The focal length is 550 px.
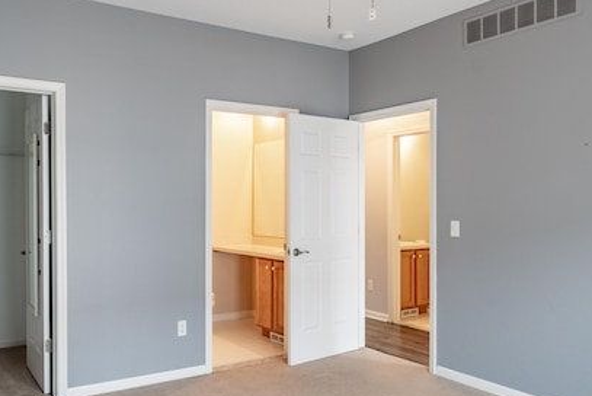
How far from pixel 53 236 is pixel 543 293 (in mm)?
3227

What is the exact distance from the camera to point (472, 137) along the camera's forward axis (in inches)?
161

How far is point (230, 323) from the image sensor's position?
6.00m

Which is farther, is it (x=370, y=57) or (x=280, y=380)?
(x=370, y=57)

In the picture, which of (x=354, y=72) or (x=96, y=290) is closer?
(x=96, y=290)

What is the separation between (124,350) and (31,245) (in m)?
1.10

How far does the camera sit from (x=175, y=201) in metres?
4.02

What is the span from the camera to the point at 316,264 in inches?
181

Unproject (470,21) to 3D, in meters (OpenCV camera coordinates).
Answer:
(1.23, -1.25, 4.09)

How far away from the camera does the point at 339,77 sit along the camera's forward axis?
16.7 feet

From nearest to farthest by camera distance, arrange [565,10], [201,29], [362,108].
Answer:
1. [565,10]
2. [201,29]
3. [362,108]

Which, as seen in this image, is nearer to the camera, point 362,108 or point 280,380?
point 280,380

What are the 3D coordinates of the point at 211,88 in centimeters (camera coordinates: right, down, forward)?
(-66, -84, 424)

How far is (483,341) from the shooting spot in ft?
12.9

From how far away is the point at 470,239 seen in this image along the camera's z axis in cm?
406

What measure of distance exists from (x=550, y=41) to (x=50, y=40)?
3197 millimetres

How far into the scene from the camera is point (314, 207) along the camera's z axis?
4.62m

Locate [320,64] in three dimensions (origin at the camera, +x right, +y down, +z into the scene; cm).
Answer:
(21, -117, 494)

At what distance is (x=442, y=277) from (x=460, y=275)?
15cm

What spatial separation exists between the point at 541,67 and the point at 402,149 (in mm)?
3489

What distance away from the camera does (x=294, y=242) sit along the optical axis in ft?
14.6

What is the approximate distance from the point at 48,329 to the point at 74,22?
2.08 metres

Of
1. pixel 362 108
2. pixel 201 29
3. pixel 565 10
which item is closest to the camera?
pixel 565 10
